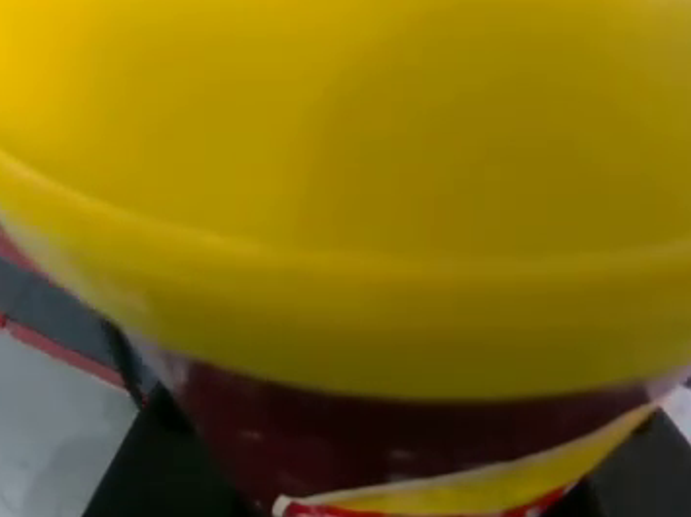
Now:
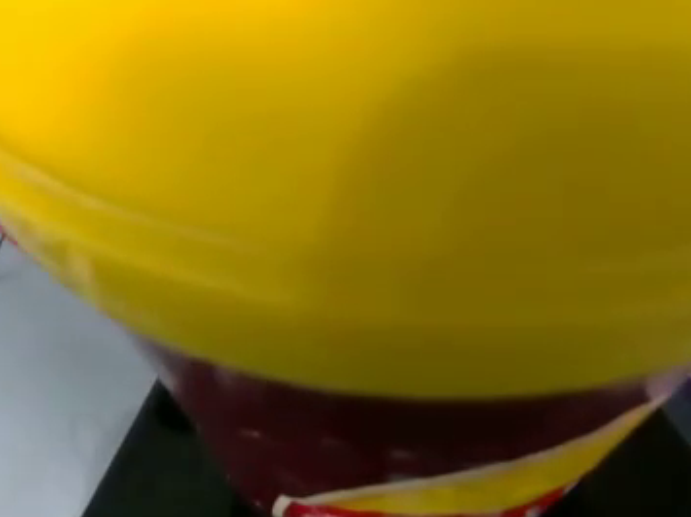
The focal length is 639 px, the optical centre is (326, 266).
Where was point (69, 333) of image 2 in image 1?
out of view
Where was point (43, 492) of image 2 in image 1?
out of view
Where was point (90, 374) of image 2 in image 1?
out of view
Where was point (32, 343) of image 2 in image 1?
out of view
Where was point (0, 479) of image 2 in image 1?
out of view
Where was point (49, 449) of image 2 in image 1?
out of view
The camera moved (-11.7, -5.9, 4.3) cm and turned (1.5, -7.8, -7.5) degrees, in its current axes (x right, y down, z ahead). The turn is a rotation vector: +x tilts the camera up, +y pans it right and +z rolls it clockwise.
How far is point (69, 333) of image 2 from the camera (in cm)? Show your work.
Match in image 1: out of view, so can't triangulate
Depth by eye ≈ 133.4 cm
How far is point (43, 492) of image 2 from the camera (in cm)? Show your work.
Match in image 1: out of view, so can't triangulate
Depth by eye ≈ 121.0 cm
